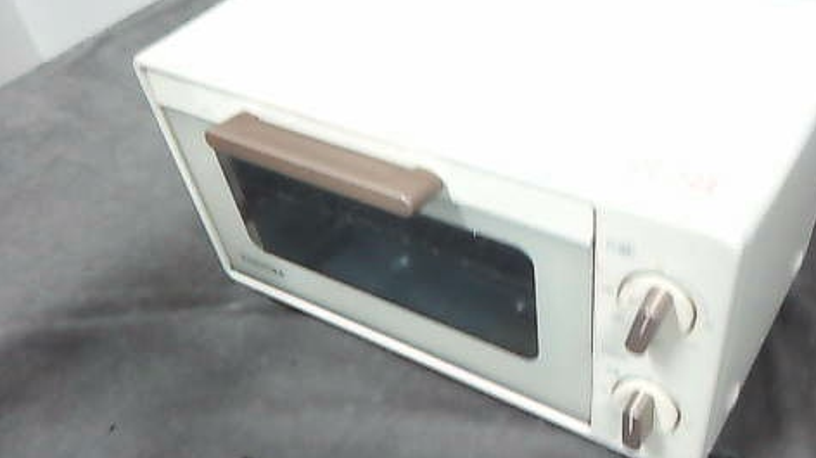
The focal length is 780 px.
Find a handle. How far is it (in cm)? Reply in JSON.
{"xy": [396, 189], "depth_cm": 37.4}
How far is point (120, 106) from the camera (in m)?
0.82
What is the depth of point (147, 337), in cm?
58.2
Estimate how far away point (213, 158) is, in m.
0.51
